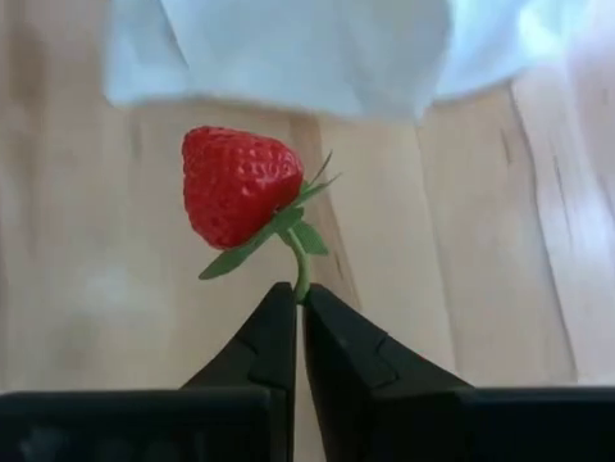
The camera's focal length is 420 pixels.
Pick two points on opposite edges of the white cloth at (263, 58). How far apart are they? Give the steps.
Actual size ≈ 18.8 cm
Opposite edges: (106, 58), (537, 58)
Size in pixels = 537 - 106 = 431 px
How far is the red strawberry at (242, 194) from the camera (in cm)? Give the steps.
Actual size ≈ 3.1 cm
Opposite edges: (242, 131), (242, 244)
Size in pixels = 244 - 131 = 113 px
Depth = focal length * actual size / size in pixels = 420 * 3.1 / 113 = 11.5 cm
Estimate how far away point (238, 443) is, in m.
0.036
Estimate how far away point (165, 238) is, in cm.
16.1
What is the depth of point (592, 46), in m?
0.202
